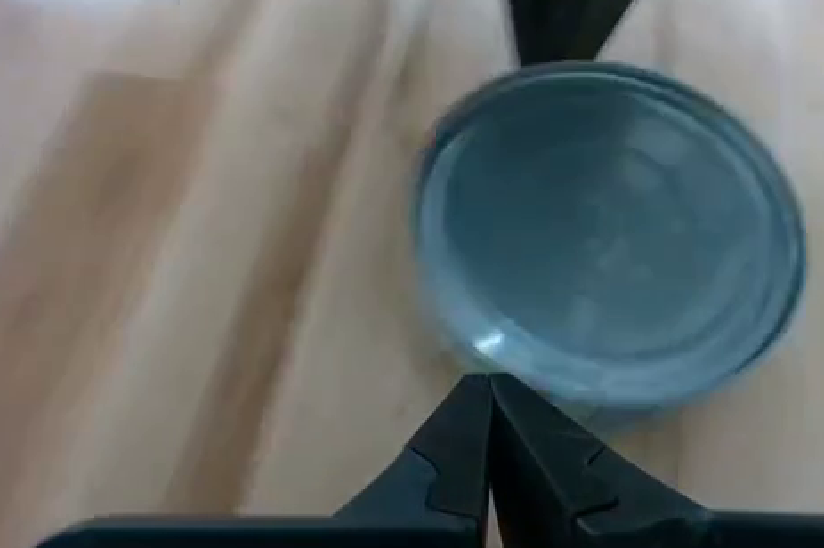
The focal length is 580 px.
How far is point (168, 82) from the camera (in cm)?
18.2
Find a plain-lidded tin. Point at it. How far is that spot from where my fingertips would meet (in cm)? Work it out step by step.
Where the fingertips would meet: at (493, 403), depth: about 11.0 cm
Plain-lidded tin: at (611, 228), depth: about 13.0 cm
Ahead = object depth - fingertip depth = 13.0 - 11.0 = 2.0 cm
Right of the fingertips: about 2.8 cm
Down from the fingertips: about -3.6 cm
Distance = sqrt(ahead^2 + right^2 + down^2) = sqrt(2.0^2 + 2.8^2 + (-3.6)^2) = 5.0 cm
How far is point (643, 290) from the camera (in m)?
0.124
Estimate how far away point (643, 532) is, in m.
0.044
